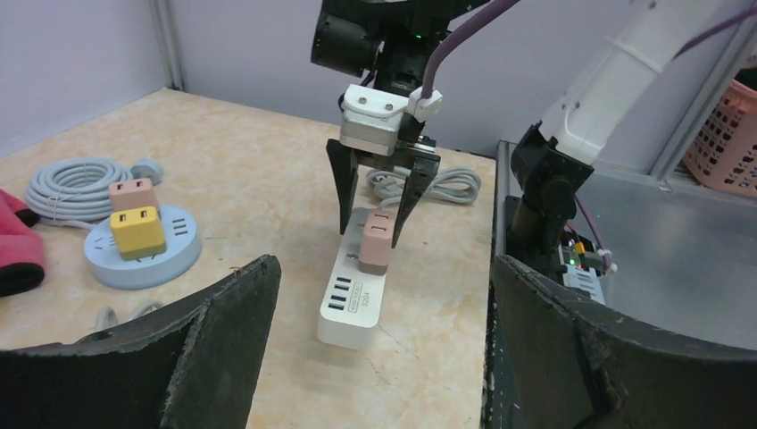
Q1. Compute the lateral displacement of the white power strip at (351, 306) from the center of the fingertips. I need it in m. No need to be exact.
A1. Maybe 0.03 meters to the left.

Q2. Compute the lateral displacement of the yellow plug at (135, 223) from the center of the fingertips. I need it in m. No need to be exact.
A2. Maybe 0.24 meters to the left.

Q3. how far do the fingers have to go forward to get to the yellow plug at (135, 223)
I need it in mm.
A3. 148 millimeters more.

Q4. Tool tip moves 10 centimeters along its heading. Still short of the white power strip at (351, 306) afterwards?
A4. Nope

